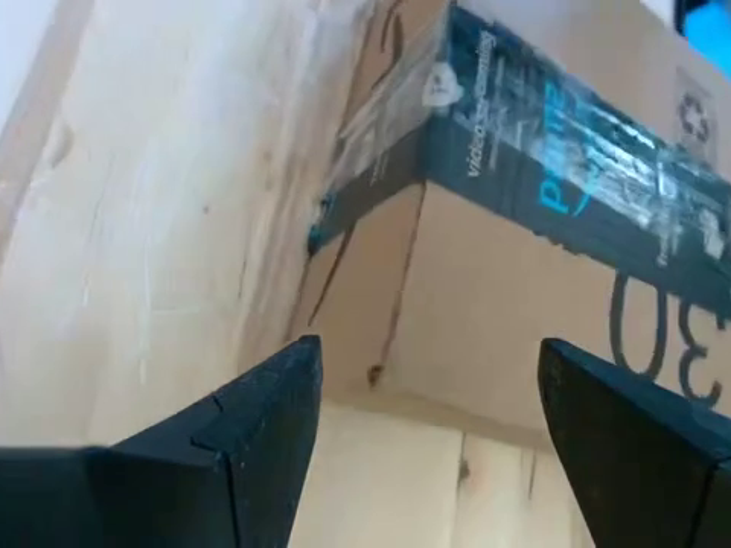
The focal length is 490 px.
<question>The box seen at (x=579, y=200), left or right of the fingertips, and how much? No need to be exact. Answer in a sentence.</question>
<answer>The lateral offset of the box from the gripper fingertips is 7 cm right.</answer>
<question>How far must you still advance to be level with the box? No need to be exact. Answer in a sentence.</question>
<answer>The approach depth from the fingertips to the box is about 9 cm.</answer>
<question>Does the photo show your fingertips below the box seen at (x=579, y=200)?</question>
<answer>Yes.</answer>
